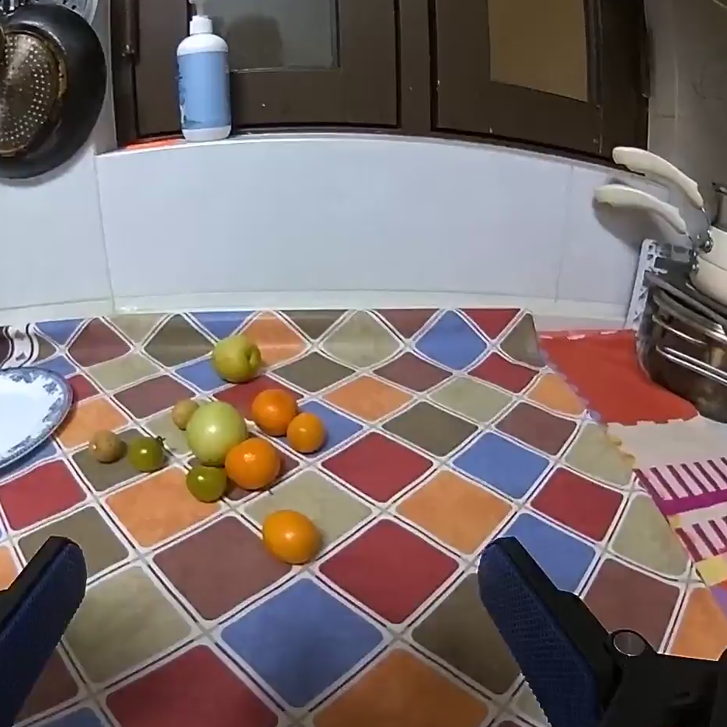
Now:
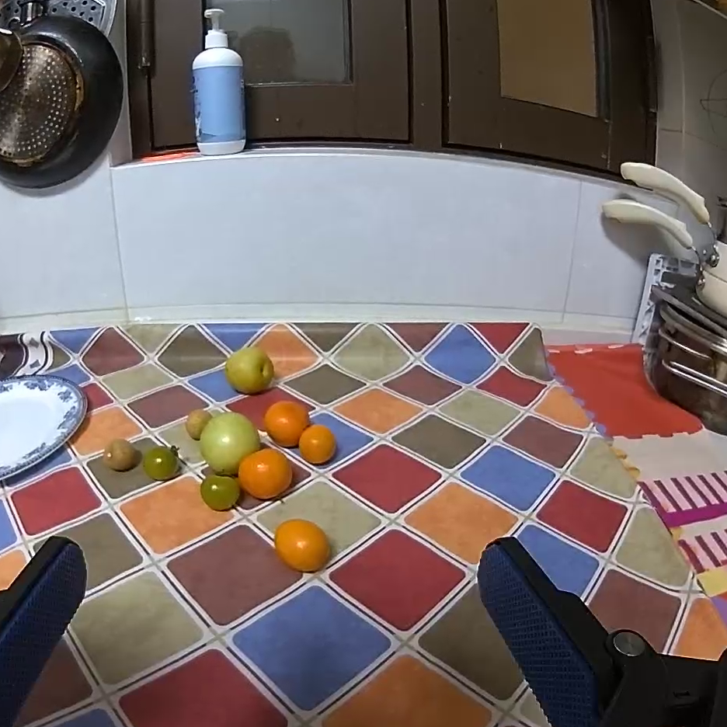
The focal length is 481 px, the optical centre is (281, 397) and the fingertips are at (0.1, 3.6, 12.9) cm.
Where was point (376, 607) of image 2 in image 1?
[367, 600]
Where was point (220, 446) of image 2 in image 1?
[206, 436]
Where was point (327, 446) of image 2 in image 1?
[316, 434]
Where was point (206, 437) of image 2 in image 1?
[193, 427]
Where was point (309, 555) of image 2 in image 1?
[297, 546]
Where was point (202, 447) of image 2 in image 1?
[188, 437]
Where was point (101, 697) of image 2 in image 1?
[88, 695]
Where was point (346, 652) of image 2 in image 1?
[337, 646]
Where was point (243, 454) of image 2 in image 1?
[230, 444]
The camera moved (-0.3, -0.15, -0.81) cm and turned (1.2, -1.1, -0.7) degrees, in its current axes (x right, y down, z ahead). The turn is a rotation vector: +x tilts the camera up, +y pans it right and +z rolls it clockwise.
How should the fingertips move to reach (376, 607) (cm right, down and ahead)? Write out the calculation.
Same point in image 1: (367, 600)
Lens distortion: too large to triangulate
Estimated depth ≈ 27.1 cm
Right of the camera ≈ 5.8 cm
Down from the camera ≈ 12.9 cm
From the fingertips = (right, down, depth) − fingertips = (5.8, 12.9, 27.1) − (0.1, 3.6, 12.9) = (5.7, 9.3, 14.2) cm
Would the fingertips close on that exact spot? no
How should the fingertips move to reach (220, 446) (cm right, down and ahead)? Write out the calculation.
Same point in image 1: (206, 436)
Lens distortion: small
Corrected for the turn = (206, 436) rotated by (-1.2, 1.1, 0.7) degrees = (215, 445)
Disparity in x = 215 − 220 = -5 px, too small to triangulate
Estimated depth ≈ 37.1 cm
Right of the camera = (x − centre x) × depth / focal length = (220 − 281) × 37.1 / 481 = -4.7 cm
Down from the camera = (y − centre y) × depth / focal length = (446 − 397) × 37.1 / 481 = 3.8 cm
From the fingertips = (right, down, depth) − fingertips = (-4.7, 3.8, 37.1) − (0.1, 3.6, 12.9) = (-4.8, 0.2, 24.2) cm
Would the fingertips close on that exact spot? no
